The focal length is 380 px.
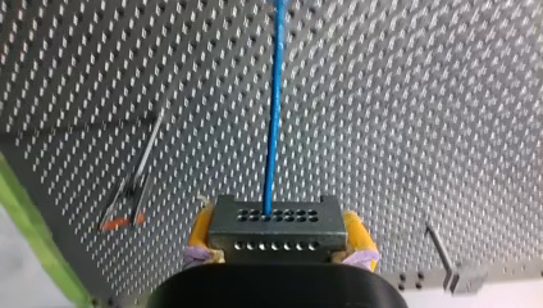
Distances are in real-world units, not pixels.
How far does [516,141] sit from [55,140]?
0.551 meters

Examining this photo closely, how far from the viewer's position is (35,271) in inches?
24.30

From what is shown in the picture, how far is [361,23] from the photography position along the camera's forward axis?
37.5 centimetres

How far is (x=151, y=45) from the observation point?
384 millimetres

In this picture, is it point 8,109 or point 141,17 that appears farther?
point 8,109

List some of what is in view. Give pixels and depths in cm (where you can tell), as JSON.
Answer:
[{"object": "perforated metal table", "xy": [415, 96], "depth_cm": 42.8}, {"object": "grey metal connector block", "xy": [274, 226]}]

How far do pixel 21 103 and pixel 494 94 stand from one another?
0.519 metres

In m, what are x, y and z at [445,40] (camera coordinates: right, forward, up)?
(0.172, 0.387, 0.124)

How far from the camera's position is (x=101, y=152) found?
46.6 cm

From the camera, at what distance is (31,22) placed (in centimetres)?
36.6

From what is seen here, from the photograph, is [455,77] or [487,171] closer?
[455,77]

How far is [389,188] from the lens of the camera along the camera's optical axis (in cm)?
51.6

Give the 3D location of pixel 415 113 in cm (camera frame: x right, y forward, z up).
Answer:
(16.3, 44.2, 5.9)

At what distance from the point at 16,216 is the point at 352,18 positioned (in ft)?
1.663

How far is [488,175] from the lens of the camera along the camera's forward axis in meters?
0.505

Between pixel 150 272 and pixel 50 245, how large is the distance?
0.151 m

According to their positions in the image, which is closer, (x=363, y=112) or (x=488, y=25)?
(x=488, y=25)

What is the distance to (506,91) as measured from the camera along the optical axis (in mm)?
427
